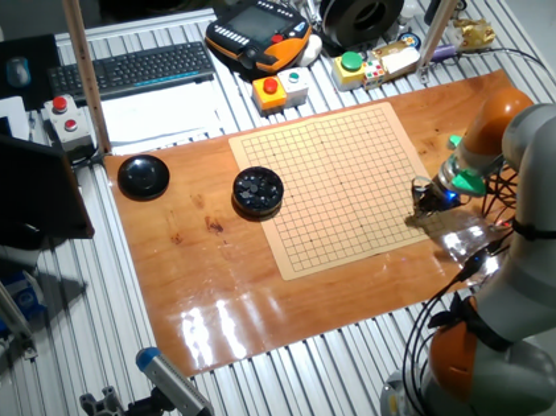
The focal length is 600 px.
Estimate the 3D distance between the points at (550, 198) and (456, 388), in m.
0.347
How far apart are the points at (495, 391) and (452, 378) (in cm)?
6.9
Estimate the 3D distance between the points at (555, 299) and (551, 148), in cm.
22.7
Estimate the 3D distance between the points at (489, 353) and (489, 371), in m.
0.032
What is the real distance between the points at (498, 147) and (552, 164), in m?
0.396
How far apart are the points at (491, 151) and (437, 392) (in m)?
0.510
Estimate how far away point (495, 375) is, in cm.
95.5
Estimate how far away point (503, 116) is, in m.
1.158
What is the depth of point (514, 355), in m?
0.968
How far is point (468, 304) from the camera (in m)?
0.982
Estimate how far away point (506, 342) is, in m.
0.936
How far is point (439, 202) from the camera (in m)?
1.473
